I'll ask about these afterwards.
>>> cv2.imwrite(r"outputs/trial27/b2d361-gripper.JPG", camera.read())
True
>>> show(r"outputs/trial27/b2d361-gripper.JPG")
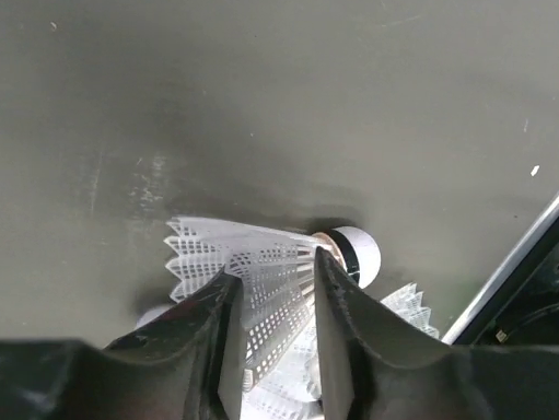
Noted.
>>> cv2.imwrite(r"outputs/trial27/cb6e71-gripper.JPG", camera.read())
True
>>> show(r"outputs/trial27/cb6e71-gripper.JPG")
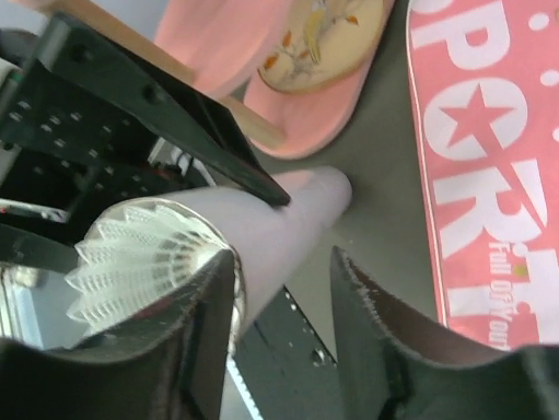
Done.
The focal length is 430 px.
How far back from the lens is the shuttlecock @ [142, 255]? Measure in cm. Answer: 16.6
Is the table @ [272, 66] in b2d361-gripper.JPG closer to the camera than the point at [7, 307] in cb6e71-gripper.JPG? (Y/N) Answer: Y.
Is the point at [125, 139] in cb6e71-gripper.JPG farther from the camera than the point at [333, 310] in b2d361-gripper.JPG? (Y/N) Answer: Y.
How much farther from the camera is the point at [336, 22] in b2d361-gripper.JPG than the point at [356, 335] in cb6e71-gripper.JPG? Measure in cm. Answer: 3.6
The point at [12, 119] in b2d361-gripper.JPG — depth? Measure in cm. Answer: 12.7
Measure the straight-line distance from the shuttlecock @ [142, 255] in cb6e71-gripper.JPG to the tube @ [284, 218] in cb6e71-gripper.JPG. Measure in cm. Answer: 7.3
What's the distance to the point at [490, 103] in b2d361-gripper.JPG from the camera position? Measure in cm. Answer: 15.6
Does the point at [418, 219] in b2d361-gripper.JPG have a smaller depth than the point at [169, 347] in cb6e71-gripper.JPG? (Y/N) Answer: N.
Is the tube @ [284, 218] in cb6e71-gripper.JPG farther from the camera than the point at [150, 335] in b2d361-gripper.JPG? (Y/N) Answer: Y.
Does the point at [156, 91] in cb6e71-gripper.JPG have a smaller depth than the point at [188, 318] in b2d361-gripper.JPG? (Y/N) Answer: N.
